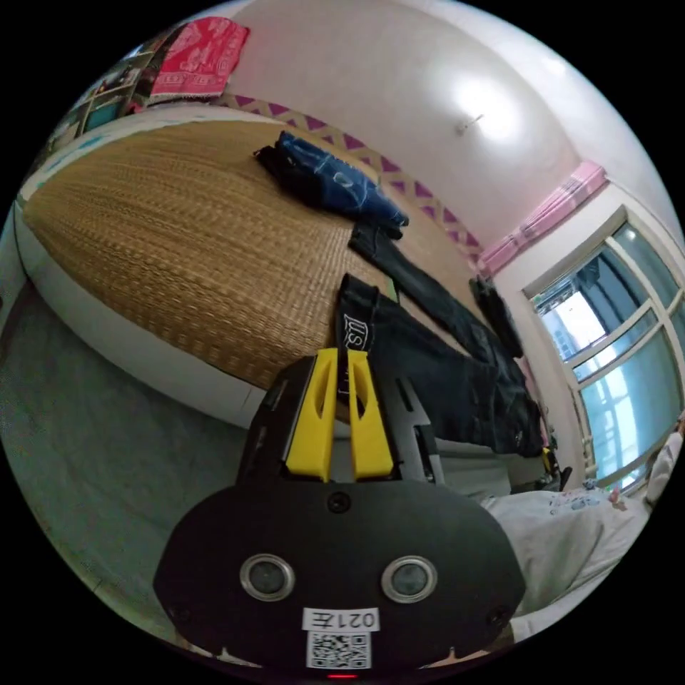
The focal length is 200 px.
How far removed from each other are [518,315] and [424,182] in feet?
5.12

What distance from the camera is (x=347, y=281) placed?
0.25m

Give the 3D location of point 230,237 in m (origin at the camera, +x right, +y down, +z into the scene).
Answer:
(-0.141, -0.133, 0.197)

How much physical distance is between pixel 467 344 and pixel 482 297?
0.46 metres

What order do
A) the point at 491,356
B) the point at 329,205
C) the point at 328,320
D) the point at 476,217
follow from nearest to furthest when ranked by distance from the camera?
the point at 328,320 < the point at 329,205 < the point at 491,356 < the point at 476,217

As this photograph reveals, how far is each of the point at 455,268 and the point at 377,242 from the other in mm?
699

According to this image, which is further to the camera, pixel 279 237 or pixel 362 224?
pixel 362 224

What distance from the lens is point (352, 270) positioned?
30.1 cm

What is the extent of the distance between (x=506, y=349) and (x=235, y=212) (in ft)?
3.54

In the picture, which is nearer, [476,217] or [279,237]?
[279,237]

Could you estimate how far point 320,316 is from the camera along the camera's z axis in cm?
21.8

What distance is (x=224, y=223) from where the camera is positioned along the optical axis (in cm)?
20.2

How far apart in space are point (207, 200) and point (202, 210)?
36 mm

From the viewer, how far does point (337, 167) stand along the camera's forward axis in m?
0.37

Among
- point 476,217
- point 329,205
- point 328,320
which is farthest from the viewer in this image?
point 476,217

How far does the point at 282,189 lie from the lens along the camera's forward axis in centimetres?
31.7

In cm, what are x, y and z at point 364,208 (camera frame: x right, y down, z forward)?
(3.9, -30.1, 37.7)

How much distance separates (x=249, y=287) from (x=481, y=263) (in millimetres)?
2562

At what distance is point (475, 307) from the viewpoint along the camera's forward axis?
0.72 meters

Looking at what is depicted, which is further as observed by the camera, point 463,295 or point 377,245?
point 463,295

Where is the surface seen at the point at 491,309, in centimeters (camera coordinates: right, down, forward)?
(63.3, -16.5, 73.5)

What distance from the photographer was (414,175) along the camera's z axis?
1462 mm

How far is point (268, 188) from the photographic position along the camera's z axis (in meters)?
0.29
